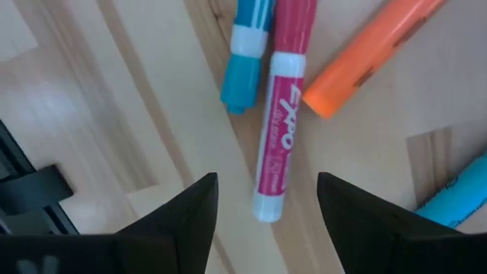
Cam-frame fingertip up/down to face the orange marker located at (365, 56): Up
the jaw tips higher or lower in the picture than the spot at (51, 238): Higher
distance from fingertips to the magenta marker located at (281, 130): 2.6 centimeters
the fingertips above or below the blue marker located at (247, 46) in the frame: Below
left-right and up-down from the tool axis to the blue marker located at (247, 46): Left: 0.9 centimeters; up: 5.5 centimeters
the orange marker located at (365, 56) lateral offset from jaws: Right: 4.2 centimeters
